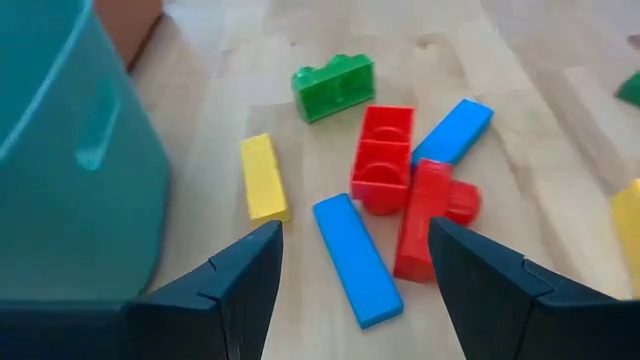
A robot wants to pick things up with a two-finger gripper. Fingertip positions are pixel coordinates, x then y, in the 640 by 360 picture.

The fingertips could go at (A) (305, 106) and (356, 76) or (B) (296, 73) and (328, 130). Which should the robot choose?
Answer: B

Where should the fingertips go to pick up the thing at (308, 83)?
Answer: [[284, 105], [379, 76]]

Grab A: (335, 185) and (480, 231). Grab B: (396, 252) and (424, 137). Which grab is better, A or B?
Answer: A

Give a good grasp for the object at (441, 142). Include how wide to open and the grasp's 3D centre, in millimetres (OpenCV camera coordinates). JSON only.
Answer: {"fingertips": [[349, 162], [484, 218]], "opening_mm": 90, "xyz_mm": [56, 3, 204]}

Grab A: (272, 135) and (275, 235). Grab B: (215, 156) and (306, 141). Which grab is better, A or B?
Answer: A

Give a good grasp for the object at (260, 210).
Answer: [[238, 192], [293, 178]]

